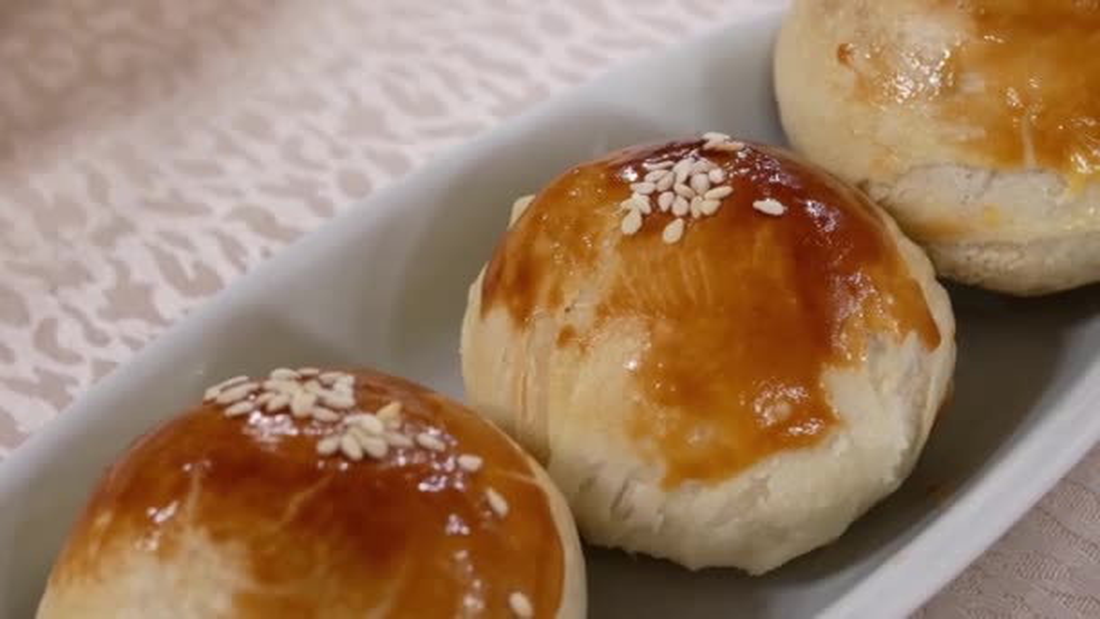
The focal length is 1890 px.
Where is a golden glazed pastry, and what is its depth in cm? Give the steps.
Position in the image: (711, 352)
Edge pixels: (469, 294), (939, 402)
Span in pixels = √((939 - 469)² + (402 - 294)²) = 482 px
Actual span ≈ 5.5 cm
Distance = focal length · actual span / span in pixels = 1890 · 5.5 / 482 = 21.6 cm
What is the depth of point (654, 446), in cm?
21.0
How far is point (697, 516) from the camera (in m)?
0.21
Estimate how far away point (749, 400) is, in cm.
20.9
